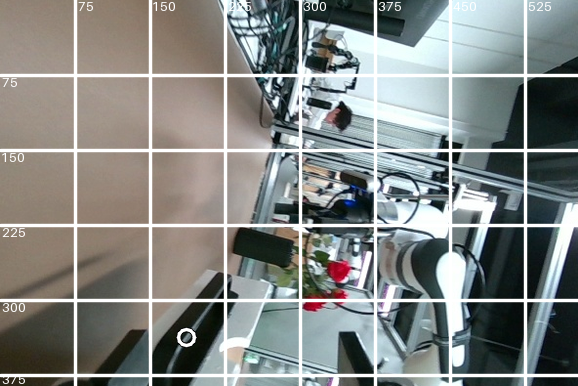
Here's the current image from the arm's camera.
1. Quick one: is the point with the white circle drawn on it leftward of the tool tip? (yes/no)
Yes
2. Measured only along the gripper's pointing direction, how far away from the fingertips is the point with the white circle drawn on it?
Approximately 8.3 cm
